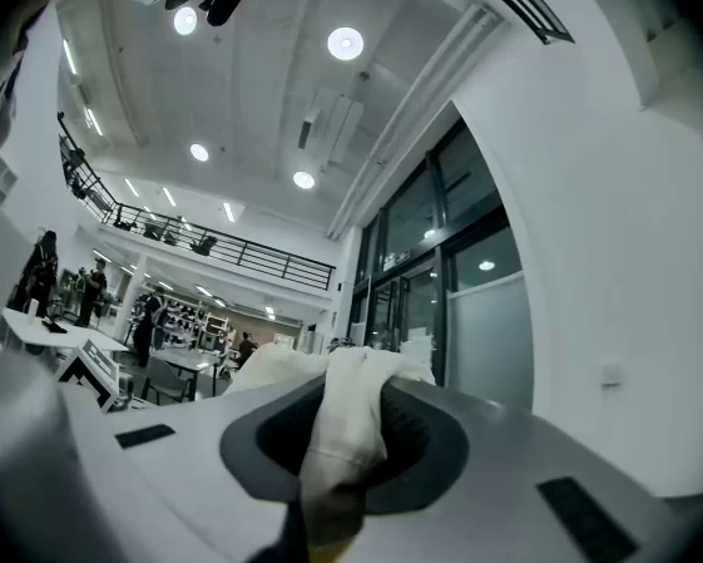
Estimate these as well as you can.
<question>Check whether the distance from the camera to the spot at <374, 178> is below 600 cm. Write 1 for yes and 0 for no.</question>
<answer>1</answer>
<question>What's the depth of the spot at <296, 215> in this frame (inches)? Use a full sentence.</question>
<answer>From where the picture was taken, the spot at <296, 215> is about 213.7 in away.</answer>
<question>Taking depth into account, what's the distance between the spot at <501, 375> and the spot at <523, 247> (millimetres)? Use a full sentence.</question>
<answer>Going straight from the spot at <501, 375> to the spot at <523, 247> covers 873 mm.</answer>
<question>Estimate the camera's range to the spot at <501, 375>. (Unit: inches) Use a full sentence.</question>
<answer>The z-distance from the camera to the spot at <501, 375> is 40.9 in.</answer>
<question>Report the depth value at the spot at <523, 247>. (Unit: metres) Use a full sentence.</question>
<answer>The estimated depth of the spot at <523, 247> from the camera is 0.860 m.</answer>
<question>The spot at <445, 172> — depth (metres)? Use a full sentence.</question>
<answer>Relative to the camera, the spot at <445, 172> sits at a depth of 2.364 m.</answer>
